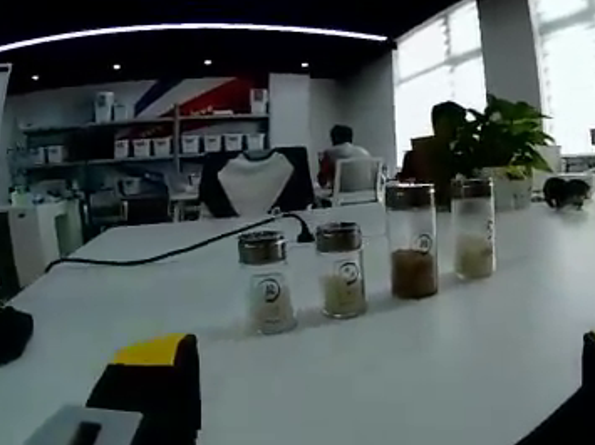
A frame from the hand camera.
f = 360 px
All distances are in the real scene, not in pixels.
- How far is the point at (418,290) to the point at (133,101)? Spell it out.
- Five hundred sixty-four centimetres.
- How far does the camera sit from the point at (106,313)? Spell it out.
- Thirty-six centimetres.
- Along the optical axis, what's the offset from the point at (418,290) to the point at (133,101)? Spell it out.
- Four hundred fifty-three centimetres.
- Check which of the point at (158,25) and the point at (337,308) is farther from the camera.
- The point at (158,25).
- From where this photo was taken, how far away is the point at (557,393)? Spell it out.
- Fifteen centimetres.
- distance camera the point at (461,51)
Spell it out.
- Three hundred three centimetres.
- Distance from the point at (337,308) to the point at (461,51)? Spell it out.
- Three hundred sixty-four centimetres.
